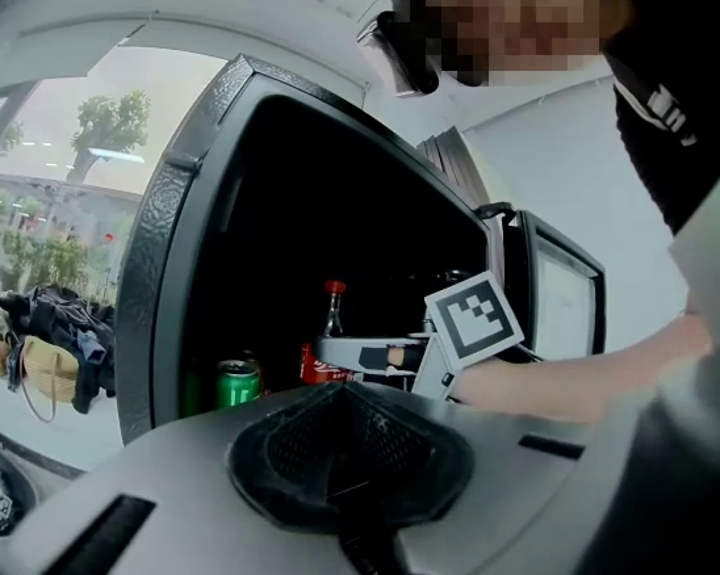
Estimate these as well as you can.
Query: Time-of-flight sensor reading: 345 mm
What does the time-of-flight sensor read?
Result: The time-of-flight sensor reads 345 mm.
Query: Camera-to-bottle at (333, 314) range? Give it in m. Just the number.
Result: 0.241
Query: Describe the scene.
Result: A person is reaching into an open, dark fridge-like cabinet with a handheld device bearing a black and white square marker. Drinks are visible inside the cabinet. On the left, a pile of clothes and a woven bag sit by a window with greenery outside.
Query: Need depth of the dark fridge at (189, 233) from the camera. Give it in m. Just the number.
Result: 0.072
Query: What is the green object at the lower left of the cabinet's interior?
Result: A drink can
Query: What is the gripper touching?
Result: It appears to be a red-capped bottle
